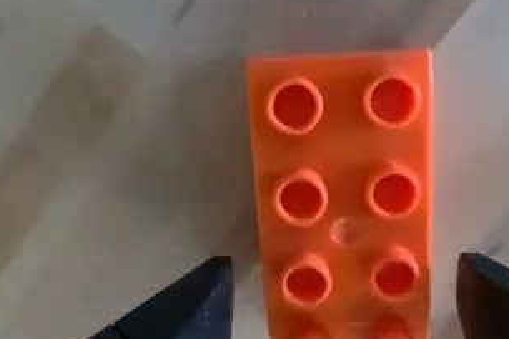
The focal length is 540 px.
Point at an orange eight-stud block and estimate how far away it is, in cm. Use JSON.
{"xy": [340, 210], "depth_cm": 9.7}
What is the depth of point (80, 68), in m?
0.108
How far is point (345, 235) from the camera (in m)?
0.099
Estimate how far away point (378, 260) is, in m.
0.099
